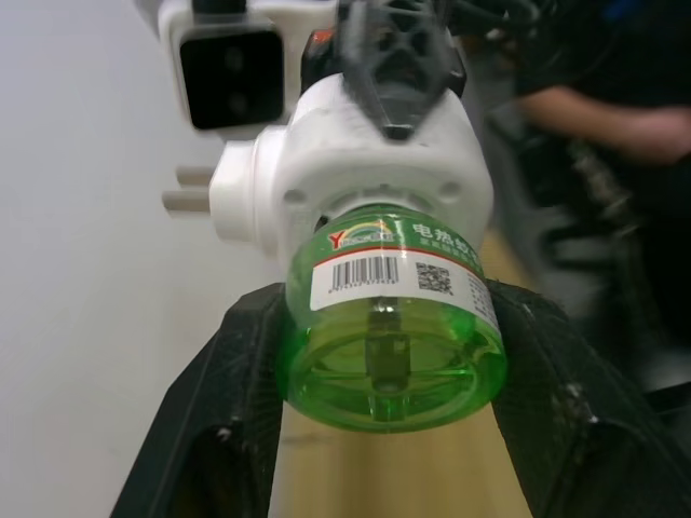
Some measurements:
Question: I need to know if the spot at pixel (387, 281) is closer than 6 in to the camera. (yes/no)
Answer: yes

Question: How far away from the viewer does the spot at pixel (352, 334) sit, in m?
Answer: 0.068 m

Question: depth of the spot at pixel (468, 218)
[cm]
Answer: 10.3 cm

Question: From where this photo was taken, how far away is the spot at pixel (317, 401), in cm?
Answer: 8.0 cm

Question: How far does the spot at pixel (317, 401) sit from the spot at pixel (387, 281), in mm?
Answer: 29 mm

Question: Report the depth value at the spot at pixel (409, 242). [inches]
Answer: 3.0 in

